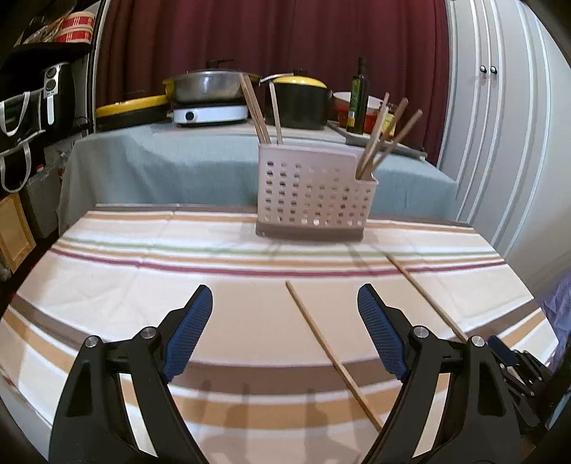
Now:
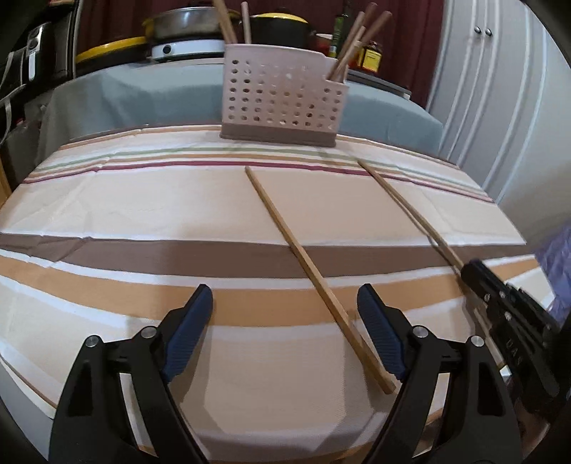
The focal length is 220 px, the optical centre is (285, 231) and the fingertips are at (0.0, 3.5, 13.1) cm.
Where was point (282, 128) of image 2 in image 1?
[315, 228]
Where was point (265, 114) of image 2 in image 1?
[300, 215]
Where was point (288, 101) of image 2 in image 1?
[321, 202]
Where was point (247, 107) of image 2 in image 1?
[283, 209]
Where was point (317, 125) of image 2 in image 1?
[347, 222]
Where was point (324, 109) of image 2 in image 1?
[354, 208]
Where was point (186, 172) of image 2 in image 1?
[231, 285]
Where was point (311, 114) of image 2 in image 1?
[342, 213]
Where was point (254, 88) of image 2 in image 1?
[289, 191]
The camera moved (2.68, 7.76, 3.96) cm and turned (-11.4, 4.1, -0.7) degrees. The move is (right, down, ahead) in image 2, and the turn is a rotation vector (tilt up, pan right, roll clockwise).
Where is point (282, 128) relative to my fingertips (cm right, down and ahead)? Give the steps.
In image 1: (315, 228)
Lens distortion: too large to triangulate
Estimated depth ≈ 29.8 cm
Right of the camera ≈ -0.4 cm
Down from the camera ≈ -15.1 cm
From the fingertips = (right, down, depth) − fingertips = (-0.4, -15.1, 29.8) − (0.0, 3.5, 13.1) = (-0.4, -18.6, 16.7) cm
If I closed now, would that point be between the fingertips? no
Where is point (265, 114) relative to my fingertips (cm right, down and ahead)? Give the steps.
In image 1: (300, 215)
Lens distortion: too large to triangulate
Estimated depth ≈ 28.1 cm
Right of the camera ≈ -2.8 cm
Down from the camera ≈ -16.6 cm
From the fingertips = (right, down, depth) − fingertips = (-2.8, -16.6, 28.1) − (0.0, 3.5, 13.1) = (-2.8, -20.1, 15.0) cm
If I closed now, would that point be between the fingertips? no
